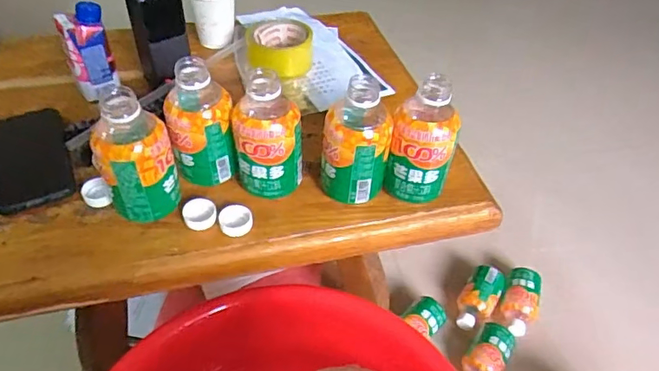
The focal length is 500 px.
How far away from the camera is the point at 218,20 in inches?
28.26

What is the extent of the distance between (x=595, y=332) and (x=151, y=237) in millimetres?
954

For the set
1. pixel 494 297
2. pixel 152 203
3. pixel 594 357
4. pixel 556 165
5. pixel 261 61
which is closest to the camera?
pixel 152 203

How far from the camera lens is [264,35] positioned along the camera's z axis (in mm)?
721

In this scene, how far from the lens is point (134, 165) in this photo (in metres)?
0.436

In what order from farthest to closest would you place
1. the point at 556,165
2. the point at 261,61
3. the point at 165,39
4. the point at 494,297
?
the point at 556,165, the point at 494,297, the point at 261,61, the point at 165,39

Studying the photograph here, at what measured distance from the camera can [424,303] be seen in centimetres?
92.5

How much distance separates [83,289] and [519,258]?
3.309 feet

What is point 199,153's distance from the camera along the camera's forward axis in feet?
1.628

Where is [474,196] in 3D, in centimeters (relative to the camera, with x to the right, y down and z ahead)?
(16.2, 1.2, 55.6)

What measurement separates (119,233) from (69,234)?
0.158ft

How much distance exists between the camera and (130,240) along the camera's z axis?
19.16 inches

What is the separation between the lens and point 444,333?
0.961 m

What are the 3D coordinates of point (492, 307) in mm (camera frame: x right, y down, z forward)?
(308, 231, 946)

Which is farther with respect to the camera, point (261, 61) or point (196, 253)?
point (261, 61)

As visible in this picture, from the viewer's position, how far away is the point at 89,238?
0.486 metres

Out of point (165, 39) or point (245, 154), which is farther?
point (165, 39)

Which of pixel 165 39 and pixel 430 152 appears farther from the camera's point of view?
pixel 165 39

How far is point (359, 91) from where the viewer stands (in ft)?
1.514

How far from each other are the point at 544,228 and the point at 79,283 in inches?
40.17

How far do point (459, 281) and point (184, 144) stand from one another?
74.4 cm

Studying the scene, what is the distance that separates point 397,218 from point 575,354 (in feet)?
2.592

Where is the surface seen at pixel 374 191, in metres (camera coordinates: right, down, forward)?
(0.047, 0.006, 0.523)
